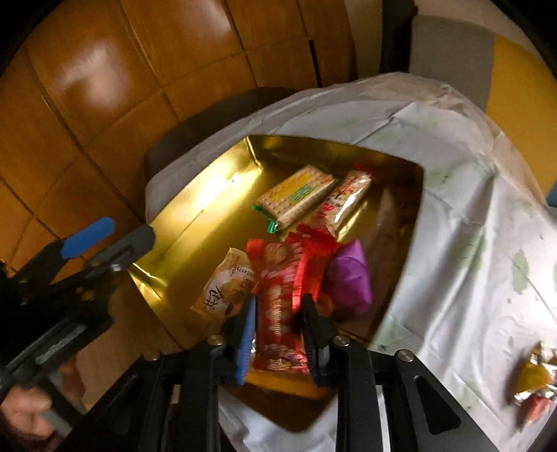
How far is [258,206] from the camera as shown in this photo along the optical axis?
257 millimetres

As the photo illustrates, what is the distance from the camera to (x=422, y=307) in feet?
0.539

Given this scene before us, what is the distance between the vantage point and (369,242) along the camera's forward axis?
7.81 inches

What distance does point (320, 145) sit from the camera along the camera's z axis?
0.268 metres

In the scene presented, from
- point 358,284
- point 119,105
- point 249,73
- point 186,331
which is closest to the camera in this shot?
point 358,284

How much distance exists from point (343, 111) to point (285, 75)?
721 millimetres

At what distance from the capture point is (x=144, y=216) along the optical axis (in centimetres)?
89.0

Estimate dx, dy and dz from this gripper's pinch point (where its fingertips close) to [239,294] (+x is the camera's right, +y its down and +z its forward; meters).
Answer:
(-0.036, 0.011, 0.065)

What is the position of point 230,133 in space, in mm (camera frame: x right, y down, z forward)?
(-114, -268, 467)

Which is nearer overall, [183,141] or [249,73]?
[183,141]

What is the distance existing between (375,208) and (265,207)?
12.6cm

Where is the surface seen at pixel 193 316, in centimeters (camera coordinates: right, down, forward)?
(-9.4, 8.3, 21.9)

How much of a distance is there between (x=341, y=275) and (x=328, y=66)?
1.305m

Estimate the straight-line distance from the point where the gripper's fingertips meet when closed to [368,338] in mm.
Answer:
91

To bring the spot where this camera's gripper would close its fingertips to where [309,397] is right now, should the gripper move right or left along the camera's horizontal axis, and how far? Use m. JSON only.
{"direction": "right", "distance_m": 0.021}

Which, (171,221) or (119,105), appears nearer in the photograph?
(171,221)

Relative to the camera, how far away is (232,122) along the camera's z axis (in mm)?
534

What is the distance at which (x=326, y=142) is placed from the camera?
258 mm

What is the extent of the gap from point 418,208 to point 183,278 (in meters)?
0.278

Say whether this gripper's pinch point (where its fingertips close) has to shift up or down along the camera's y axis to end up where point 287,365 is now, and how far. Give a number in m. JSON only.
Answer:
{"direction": "down", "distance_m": 0.034}

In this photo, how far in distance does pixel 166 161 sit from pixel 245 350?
2.019ft

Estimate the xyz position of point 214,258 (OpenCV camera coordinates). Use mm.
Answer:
(-78, 20, 260)

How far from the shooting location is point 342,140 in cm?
33.4

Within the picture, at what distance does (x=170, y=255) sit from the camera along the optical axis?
284 millimetres

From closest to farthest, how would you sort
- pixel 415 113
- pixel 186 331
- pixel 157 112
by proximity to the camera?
1. pixel 186 331
2. pixel 415 113
3. pixel 157 112

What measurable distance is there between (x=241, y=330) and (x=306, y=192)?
0.632ft

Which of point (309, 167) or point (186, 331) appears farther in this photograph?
point (309, 167)
